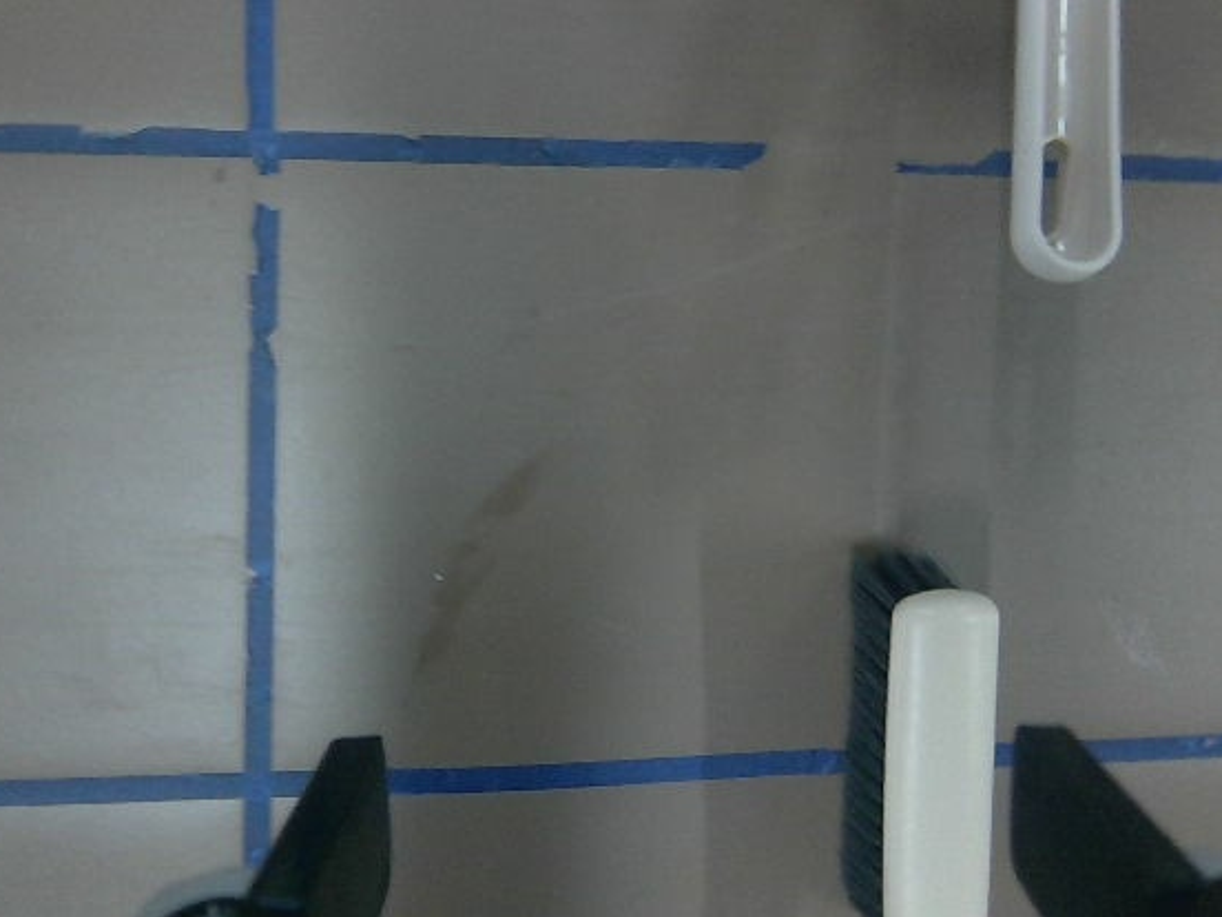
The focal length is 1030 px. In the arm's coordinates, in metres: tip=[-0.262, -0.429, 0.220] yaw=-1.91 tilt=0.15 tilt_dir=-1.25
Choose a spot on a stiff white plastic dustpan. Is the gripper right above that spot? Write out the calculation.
Stiff white plastic dustpan: at (1072, 87)
Going straight down, the gripper lands at: (577, 530)
Gap right in the image ≈ 0.153 m
Gap up in the image ≈ 0.148 m
Image right, in the arm's axes = (cos(yaw), sin(yaw)) = (cos(-1.91), sin(-1.91)) = (-0.333, -0.943)
Image up, in the arm's axes = (-sin(yaw), cos(yaw)) = (0.943, -0.333)
Move = gap right * image right + gap up * image up = 0.153 * (-0.333, -0.943) + 0.148 * (0.943, -0.333) = (0.089, -0.194) m
Goal = tip + move = (-0.262, -0.429) + (0.089, -0.194) = (-0.173, -0.623) m
Length of the move = sqrt(0.089^2 + (-0.194)^2) = 0.213 m
Lined up (within 0.02 m)? 0.213 >= 0.02, so no
